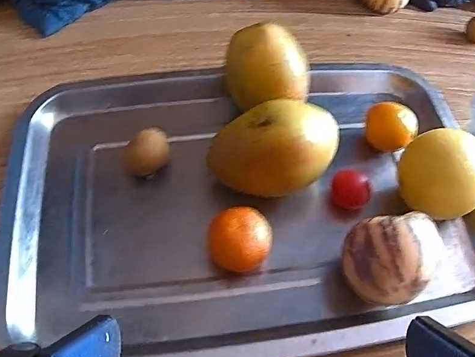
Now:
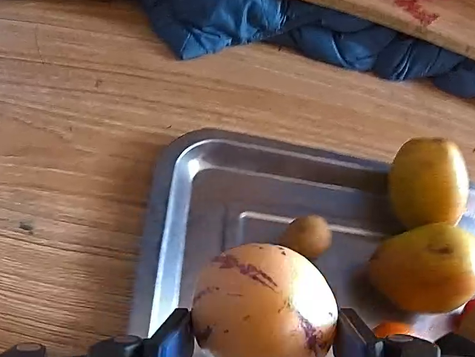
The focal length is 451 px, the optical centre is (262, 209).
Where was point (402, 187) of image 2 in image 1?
[234, 78]
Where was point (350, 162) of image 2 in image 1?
[200, 74]
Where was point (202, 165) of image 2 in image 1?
[58, 116]
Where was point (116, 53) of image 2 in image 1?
out of view
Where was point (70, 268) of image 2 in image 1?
out of view
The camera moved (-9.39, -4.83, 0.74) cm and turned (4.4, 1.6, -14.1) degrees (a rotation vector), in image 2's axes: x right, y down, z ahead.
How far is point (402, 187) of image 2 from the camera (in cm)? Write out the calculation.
Match in image 1: (234, 78)
Lens distortion: too large to triangulate
Estimated depth ~ 27.0 cm
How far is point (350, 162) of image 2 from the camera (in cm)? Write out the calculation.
Match in image 1: (200, 74)
Lens distortion: too large to triangulate
Estimated depth ~ 30.0 cm
